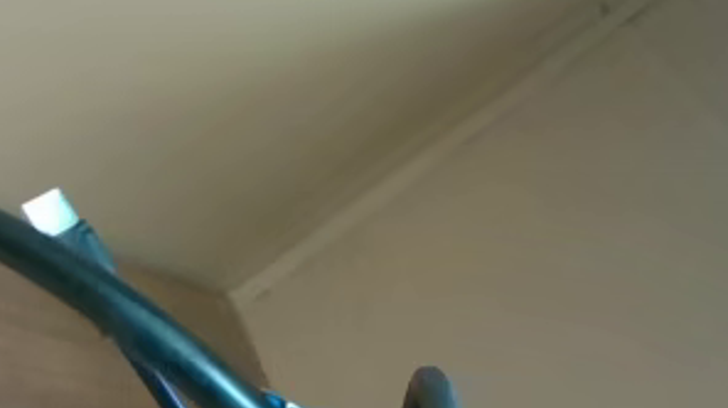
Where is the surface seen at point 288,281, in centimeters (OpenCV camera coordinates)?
(-9.8, 10.5, 109.8)

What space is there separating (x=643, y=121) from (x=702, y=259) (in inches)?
7.06

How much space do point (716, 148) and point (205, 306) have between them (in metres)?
0.656

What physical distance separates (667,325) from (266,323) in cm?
52.7

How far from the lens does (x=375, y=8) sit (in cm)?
82.9

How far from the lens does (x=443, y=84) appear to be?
3.196ft

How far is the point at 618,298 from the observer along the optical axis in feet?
2.871

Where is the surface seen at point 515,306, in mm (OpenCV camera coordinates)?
(181, 121, 934)

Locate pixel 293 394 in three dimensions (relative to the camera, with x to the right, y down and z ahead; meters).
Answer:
(-0.087, 0.246, 1.046)

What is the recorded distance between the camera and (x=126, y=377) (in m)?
0.825

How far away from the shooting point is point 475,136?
1.020 m

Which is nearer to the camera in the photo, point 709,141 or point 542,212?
point 709,141

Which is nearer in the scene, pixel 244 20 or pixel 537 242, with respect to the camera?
pixel 244 20

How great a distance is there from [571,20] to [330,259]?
1.445 ft

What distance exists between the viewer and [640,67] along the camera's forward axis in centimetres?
93.0

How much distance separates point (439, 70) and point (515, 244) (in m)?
0.229

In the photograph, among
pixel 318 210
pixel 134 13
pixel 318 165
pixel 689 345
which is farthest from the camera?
pixel 318 210

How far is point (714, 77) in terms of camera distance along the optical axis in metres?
0.881

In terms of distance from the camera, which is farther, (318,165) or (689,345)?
(318,165)

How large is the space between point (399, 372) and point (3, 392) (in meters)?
0.454

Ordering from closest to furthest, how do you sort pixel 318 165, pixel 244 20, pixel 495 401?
pixel 244 20
pixel 495 401
pixel 318 165

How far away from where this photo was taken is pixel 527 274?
3.075 feet

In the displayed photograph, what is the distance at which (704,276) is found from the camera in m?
0.833
